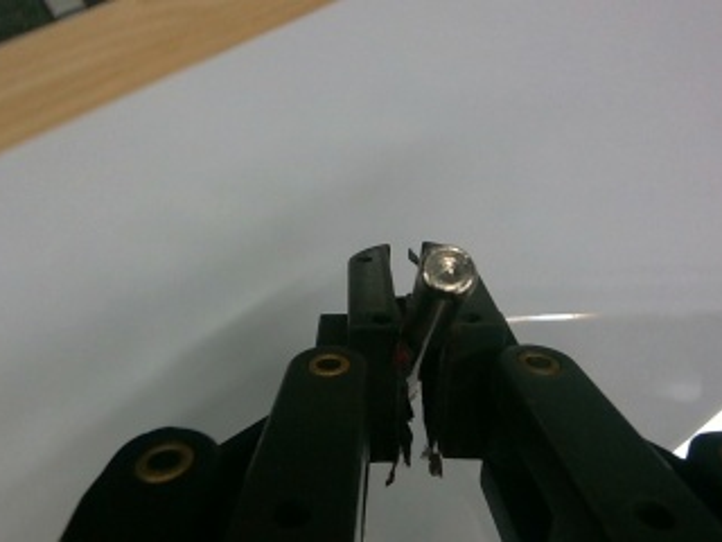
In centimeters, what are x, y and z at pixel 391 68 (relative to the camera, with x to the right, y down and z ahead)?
(1.3, -8.3, 20.1)

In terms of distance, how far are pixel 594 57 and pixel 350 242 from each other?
14.0 centimetres

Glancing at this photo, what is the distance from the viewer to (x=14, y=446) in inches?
5.31

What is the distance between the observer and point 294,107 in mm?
190

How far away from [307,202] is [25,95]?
0.463 ft

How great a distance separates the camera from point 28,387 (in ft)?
0.464

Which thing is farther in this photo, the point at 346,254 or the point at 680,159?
the point at 680,159

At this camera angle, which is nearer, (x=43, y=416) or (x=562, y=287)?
(x=43, y=416)

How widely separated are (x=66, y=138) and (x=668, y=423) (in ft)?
0.736

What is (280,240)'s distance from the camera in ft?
0.543

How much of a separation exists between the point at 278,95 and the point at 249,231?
6.1cm

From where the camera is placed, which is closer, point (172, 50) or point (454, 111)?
point (454, 111)

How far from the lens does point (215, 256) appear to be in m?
0.162

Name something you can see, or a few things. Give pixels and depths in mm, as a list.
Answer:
- small metal pin (441, 283): 73 mm

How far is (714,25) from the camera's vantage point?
223 mm

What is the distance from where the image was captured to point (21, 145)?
17.5 cm

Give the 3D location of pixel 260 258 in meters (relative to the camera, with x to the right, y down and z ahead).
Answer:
(-0.033, -0.004, 0.162)

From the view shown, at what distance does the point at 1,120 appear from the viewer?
0.202 meters
